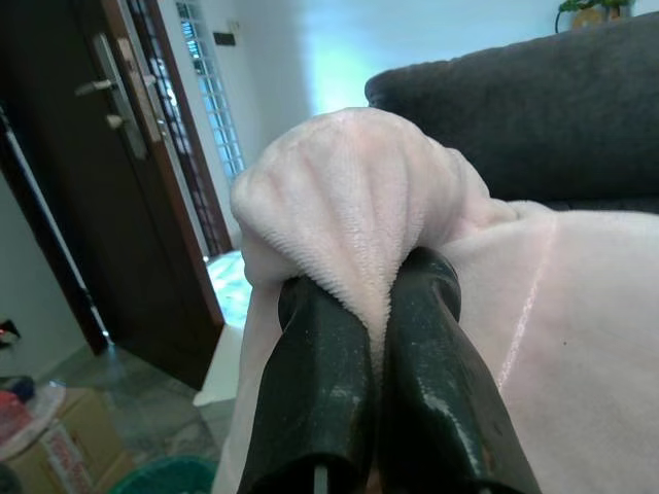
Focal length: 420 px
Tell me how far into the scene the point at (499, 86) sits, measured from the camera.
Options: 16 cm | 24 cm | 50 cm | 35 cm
50 cm
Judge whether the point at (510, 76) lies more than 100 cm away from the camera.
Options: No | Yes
No
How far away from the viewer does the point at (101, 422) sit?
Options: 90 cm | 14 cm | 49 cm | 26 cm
90 cm
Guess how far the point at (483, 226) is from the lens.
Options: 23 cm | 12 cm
12 cm
